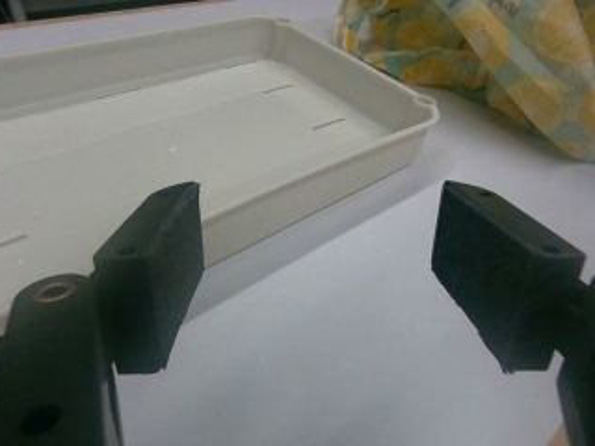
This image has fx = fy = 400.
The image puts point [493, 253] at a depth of 8.5 centimetres.
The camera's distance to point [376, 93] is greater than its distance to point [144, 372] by 23.1 centimetres.
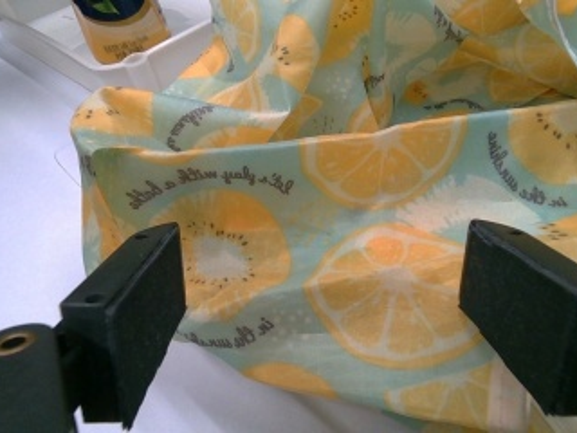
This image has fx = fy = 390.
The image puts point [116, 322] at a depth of 6.3 centimetres.
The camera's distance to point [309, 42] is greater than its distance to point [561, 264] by 7.1 centimetres.
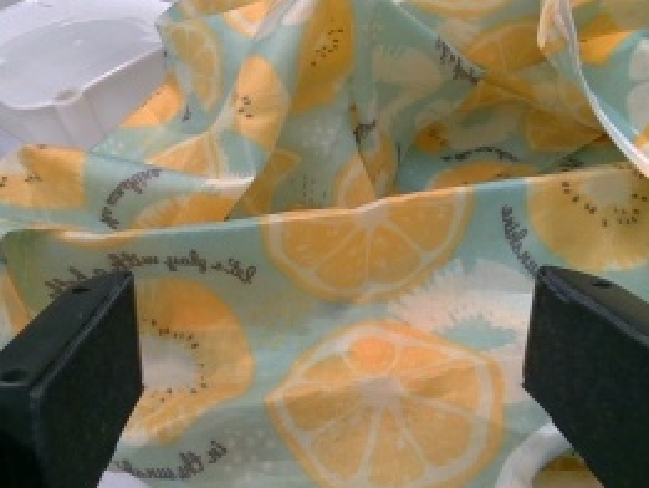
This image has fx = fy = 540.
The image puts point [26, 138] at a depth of 30.4 centimetres.
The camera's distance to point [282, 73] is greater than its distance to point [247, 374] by 2.7 centimetres.
